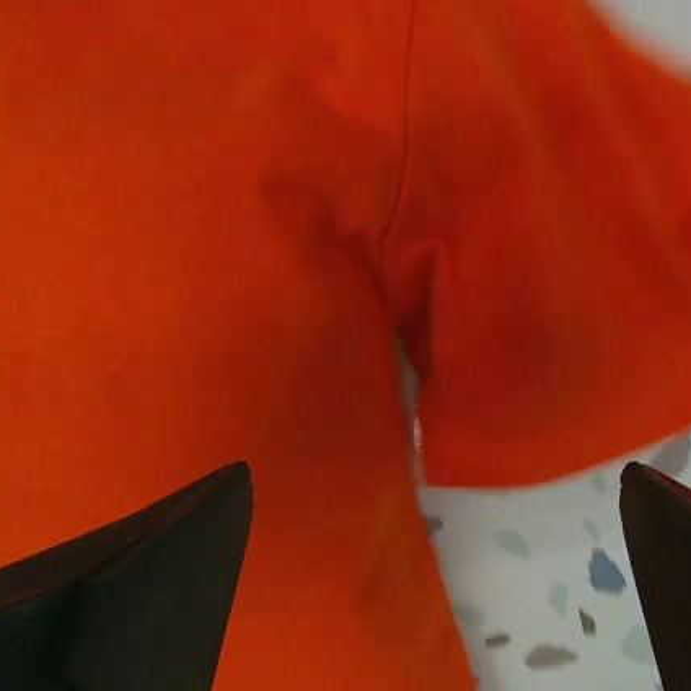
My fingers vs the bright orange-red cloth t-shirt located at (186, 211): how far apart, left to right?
Approximately 8.0 cm left.
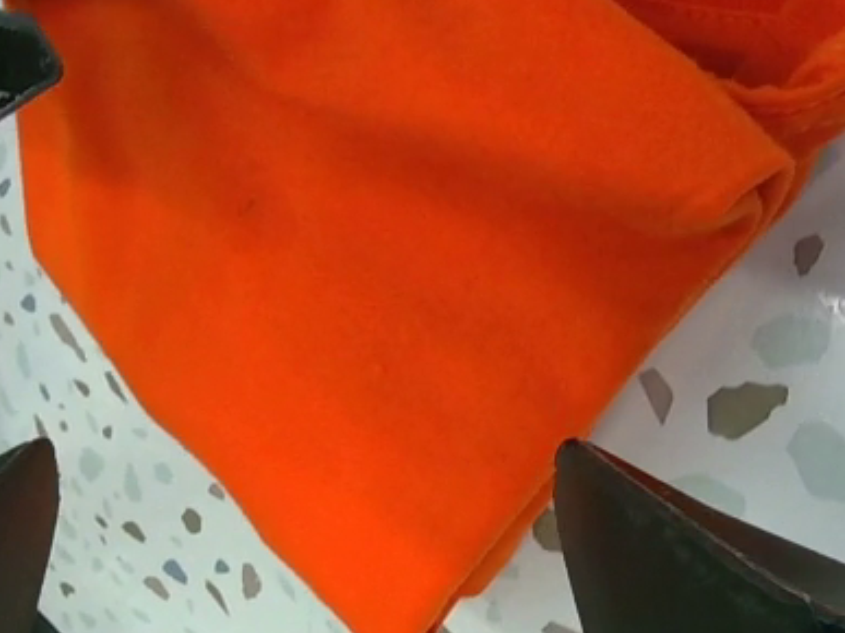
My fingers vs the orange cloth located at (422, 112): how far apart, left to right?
Approximately 2.3 cm right.
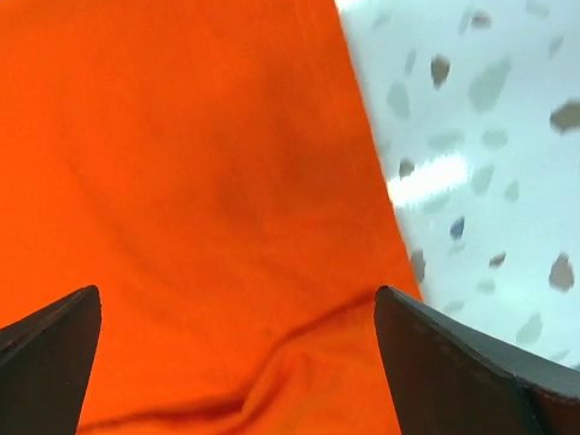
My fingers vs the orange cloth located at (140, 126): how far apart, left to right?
Approximately 5.0 cm left.
